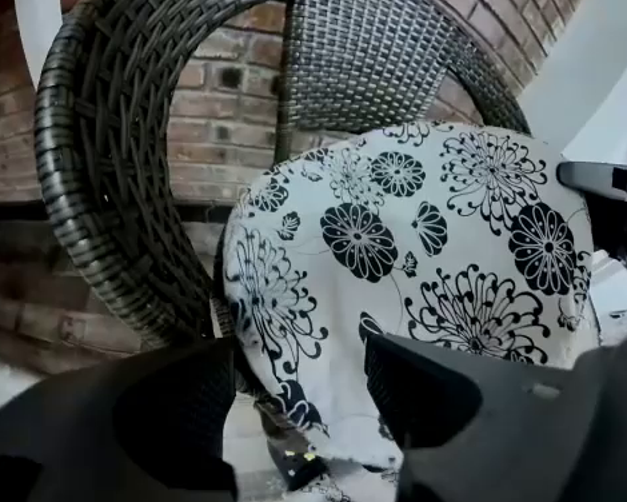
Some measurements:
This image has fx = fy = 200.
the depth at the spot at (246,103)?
0.311 m.
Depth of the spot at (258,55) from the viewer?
0.237 m.
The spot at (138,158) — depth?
0.068 m.
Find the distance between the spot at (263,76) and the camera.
0.272 m.
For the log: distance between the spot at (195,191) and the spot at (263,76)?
0.344 m.
